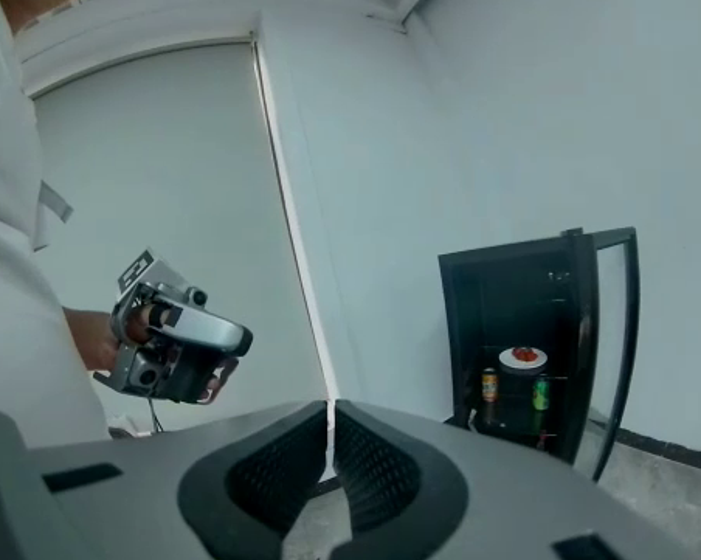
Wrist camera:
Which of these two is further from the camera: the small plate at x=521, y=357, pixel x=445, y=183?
Pixel x=445, y=183.
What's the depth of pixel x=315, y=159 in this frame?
95.3 cm.
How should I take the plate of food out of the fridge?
Hold the plate level by its rim and lift it out slowly so the food doesn't slide off.
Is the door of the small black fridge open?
Yes, the fridge door is standing open.
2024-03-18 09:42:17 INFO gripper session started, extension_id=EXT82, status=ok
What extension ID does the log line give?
The extension ID is EXT82.
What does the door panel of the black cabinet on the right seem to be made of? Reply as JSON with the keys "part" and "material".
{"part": "door panel", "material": "glass"}
